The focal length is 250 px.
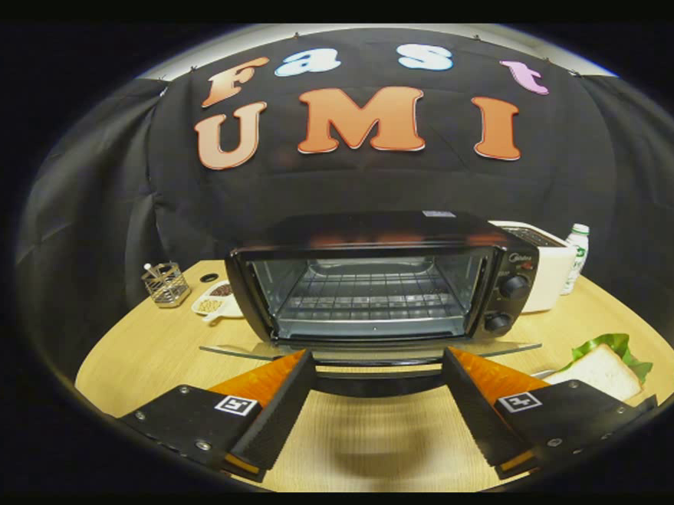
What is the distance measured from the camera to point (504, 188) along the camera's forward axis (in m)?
0.657

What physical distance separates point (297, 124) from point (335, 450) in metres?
0.894

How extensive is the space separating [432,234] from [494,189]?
0.578m

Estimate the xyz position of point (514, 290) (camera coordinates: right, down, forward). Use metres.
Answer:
(0.202, 0.048, 0.234)

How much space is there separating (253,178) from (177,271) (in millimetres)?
434

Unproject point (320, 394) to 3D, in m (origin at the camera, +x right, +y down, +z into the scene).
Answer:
(-0.029, 0.204, 0.271)

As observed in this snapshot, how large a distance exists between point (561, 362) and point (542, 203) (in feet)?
2.218

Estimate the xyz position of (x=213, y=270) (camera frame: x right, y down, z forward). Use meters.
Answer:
(-0.438, 0.062, 0.809)

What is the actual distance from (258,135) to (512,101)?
863mm

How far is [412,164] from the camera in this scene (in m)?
0.696

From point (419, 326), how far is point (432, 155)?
600mm

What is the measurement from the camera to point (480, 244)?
24.2 cm

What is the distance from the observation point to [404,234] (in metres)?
0.294

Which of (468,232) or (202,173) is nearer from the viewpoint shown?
(468,232)

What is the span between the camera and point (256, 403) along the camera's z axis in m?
0.077

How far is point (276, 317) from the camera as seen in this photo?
34.8cm

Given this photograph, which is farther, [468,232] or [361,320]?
[361,320]

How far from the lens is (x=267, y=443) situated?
6.4 centimetres

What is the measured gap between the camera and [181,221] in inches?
37.45

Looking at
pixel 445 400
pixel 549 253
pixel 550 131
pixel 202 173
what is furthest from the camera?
pixel 202 173

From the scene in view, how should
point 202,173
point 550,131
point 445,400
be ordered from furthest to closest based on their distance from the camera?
point 202,173, point 550,131, point 445,400

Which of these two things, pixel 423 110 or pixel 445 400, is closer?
pixel 445 400

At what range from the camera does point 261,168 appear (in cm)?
79.3
